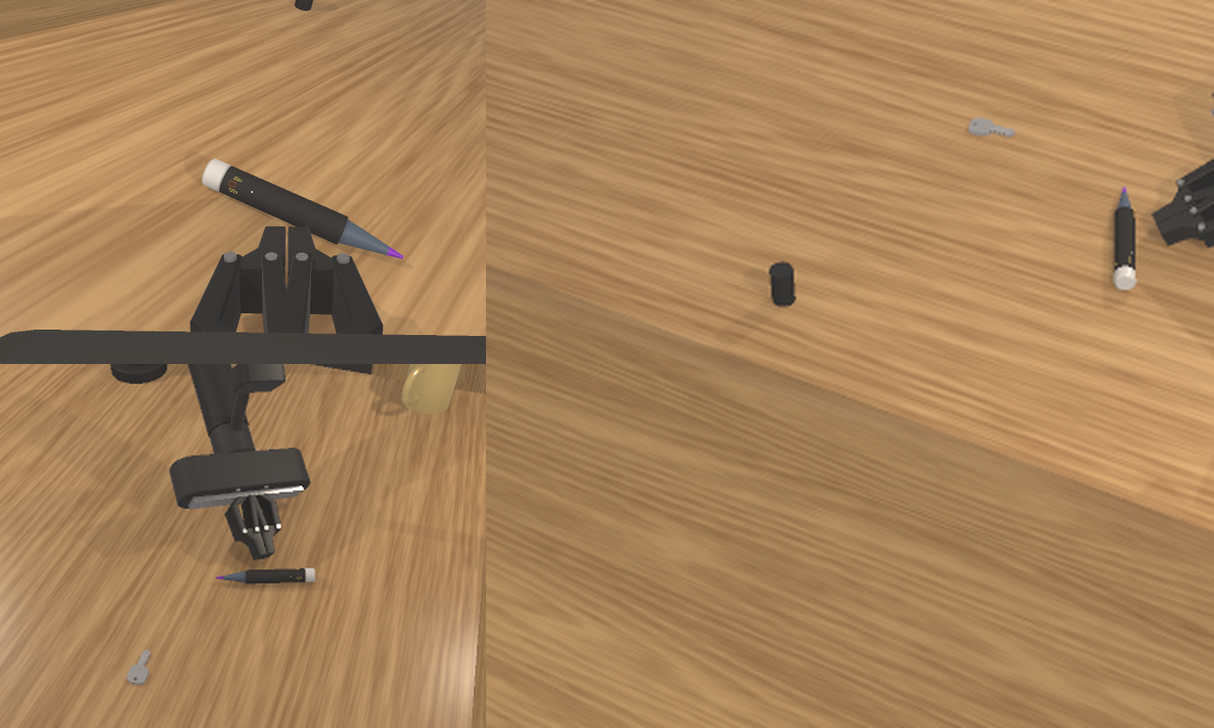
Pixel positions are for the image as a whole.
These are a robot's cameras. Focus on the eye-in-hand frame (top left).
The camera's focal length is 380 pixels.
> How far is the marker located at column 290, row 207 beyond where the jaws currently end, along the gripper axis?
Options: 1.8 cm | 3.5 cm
1.8 cm
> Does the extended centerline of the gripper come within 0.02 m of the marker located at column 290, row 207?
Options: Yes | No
Yes
